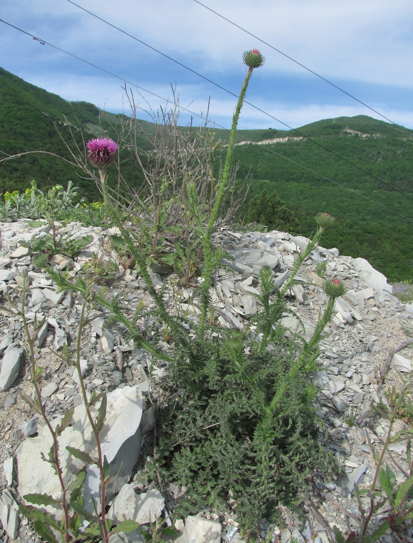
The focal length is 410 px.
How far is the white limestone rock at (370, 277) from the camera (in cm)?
164.9
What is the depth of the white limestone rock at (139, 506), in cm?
62.5
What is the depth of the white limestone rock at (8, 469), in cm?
63.1
